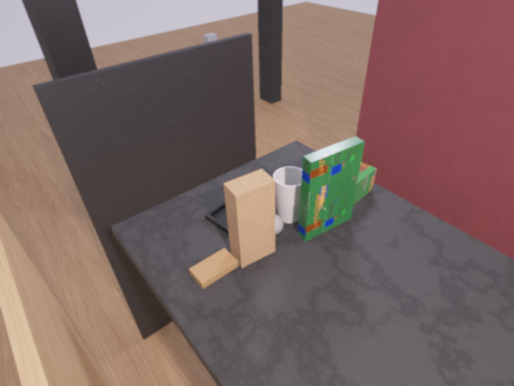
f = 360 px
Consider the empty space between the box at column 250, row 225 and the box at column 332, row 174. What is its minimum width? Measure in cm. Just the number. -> 7
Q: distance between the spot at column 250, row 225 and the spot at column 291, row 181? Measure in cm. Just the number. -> 18
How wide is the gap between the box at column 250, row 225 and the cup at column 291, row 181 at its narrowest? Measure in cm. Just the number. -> 6
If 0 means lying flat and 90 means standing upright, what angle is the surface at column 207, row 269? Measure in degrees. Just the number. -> 0
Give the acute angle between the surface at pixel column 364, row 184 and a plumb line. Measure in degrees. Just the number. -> 1
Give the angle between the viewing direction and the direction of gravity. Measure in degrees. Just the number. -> 51
